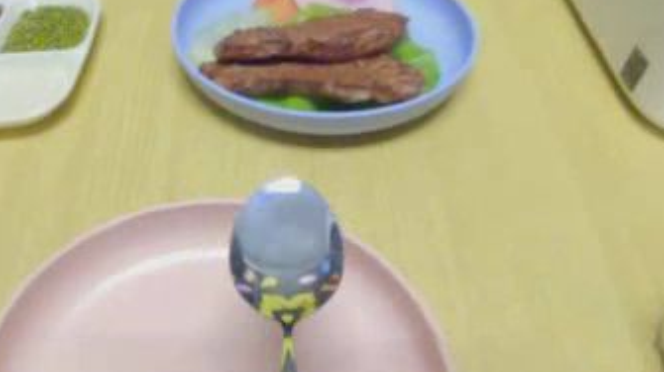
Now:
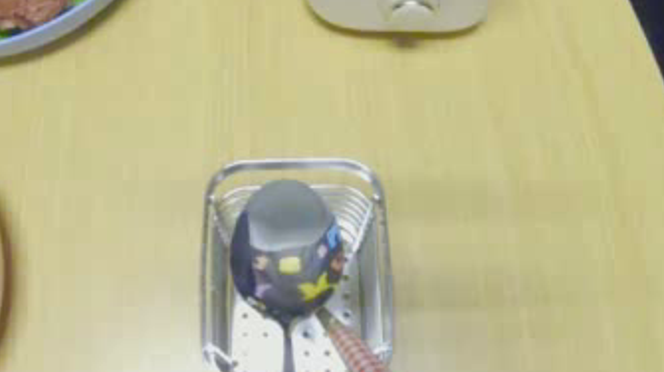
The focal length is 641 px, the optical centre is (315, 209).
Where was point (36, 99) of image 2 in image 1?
[393, 183]
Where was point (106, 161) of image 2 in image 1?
[505, 253]
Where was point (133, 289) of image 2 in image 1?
out of view
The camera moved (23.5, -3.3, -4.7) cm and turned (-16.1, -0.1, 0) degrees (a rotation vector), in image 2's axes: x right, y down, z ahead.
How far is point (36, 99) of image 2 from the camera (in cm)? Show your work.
Match in image 1: (393, 183)
Lens distortion: too large to triangulate
Depth ≈ 39.6 cm
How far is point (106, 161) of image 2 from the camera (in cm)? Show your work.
Match in image 1: (505, 253)
Lens distortion: too large to triangulate
Depth ≈ 38.2 cm
